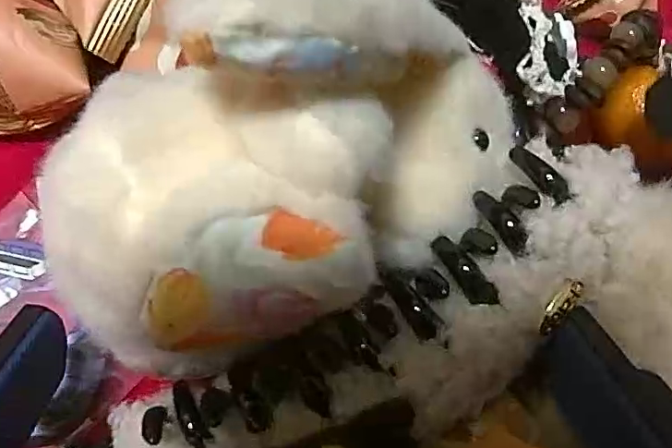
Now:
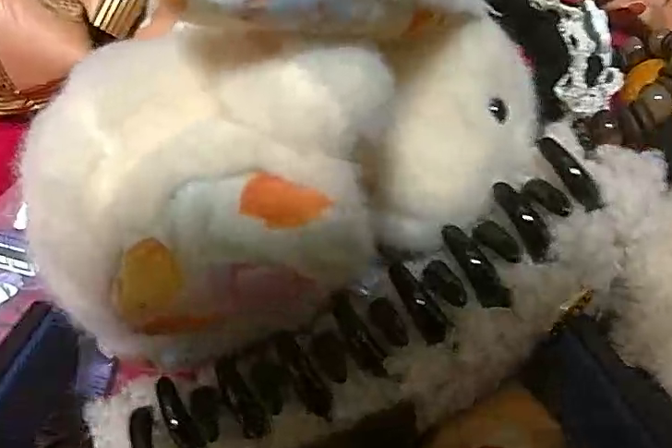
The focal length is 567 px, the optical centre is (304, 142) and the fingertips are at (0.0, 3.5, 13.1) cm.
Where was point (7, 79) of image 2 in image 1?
[9, 101]
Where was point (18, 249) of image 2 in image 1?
[18, 256]
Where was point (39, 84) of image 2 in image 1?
[38, 105]
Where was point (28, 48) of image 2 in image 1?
[27, 72]
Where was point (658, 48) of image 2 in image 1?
[629, 57]
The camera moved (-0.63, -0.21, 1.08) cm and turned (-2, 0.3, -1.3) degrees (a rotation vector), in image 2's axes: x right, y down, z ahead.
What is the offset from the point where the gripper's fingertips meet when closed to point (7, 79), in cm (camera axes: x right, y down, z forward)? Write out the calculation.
In image 1: (9, 101)
Lens distortion: too large to triangulate
Depth ~ 12.9 cm
Right of the camera ~ -7.5 cm
Down from the camera ~ -1.6 cm
From the fingertips = (right, down, depth) - fingertips = (-7.5, -1.6, 12.9) - (0.0, 3.5, 13.1) = (-7.5, -5.1, -0.2) cm
Between the fingers? no
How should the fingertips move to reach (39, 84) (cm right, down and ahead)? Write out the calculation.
In image 1: (38, 105)
Lens distortion: too large to triangulate
Depth ~ 12.9 cm
Right of the camera ~ -6.6 cm
Down from the camera ~ -1.4 cm
From the fingertips = (right, down, depth) - fingertips = (-6.6, -1.4, 12.9) - (0.0, 3.5, 13.1) = (-6.6, -4.9, -0.2) cm
Between the fingers? no
